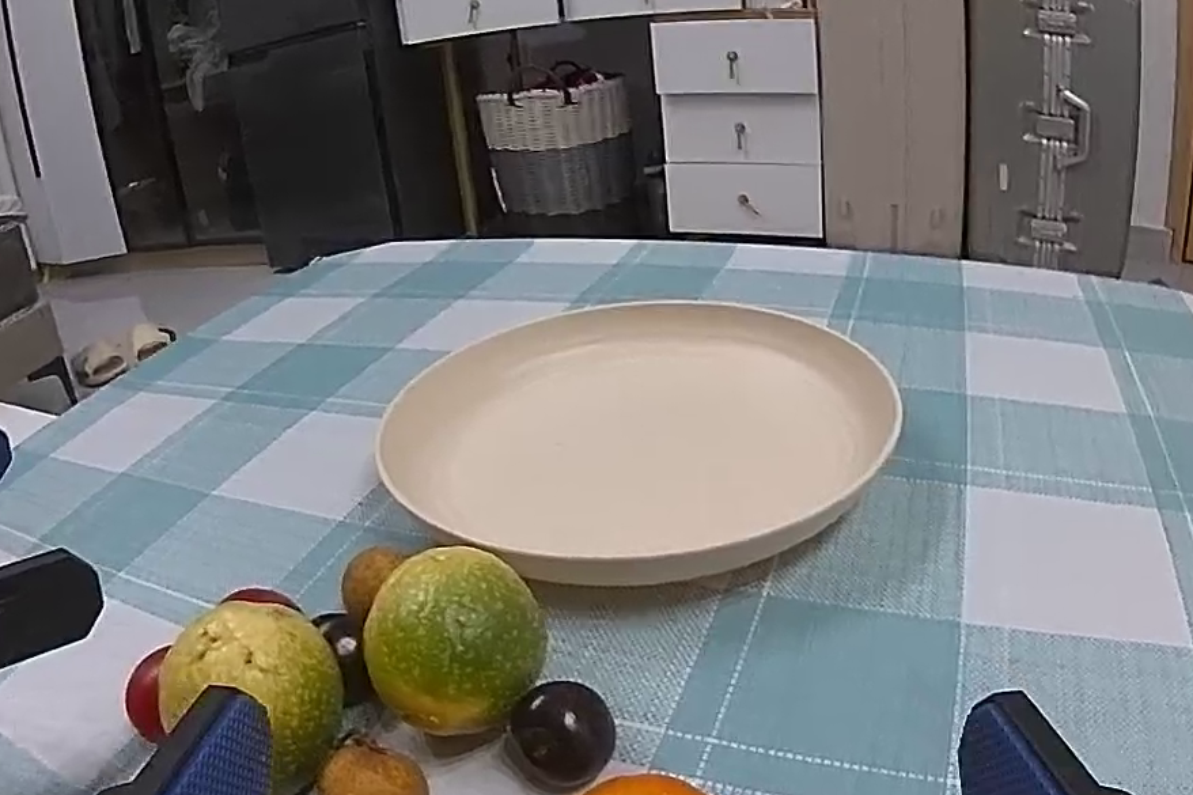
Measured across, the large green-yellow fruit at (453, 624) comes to 4.7 centimetres.
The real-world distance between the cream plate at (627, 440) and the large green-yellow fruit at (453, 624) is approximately 16.9 centimetres.
